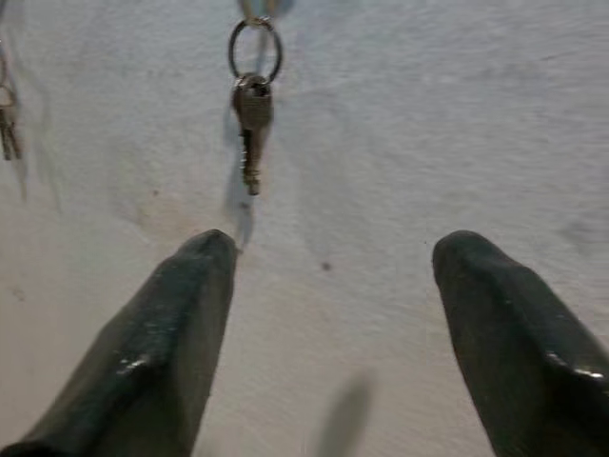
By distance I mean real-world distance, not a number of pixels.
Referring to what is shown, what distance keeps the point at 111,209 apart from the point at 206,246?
8.03 inches

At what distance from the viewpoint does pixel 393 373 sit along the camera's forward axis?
0.552 ft

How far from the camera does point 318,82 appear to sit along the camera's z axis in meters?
0.151

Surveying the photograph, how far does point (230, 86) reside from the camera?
0.574ft

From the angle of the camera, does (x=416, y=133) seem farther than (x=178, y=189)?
No

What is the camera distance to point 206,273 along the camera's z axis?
0.254ft

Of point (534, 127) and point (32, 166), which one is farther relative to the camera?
point (32, 166)

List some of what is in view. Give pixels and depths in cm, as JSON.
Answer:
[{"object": "keys", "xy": [252, 125], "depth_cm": 16.2}]

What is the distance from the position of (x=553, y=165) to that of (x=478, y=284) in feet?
0.211

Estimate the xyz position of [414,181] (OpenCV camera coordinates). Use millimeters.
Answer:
(40, -16, 140)

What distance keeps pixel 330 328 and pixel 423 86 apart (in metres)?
0.113

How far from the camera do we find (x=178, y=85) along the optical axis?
193mm

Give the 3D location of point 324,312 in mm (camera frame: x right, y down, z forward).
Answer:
(10, 41, 181)

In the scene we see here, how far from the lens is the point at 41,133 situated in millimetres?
283

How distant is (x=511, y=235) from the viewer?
127 mm

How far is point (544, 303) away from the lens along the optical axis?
67mm

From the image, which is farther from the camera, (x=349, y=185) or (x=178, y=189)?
(x=178, y=189)
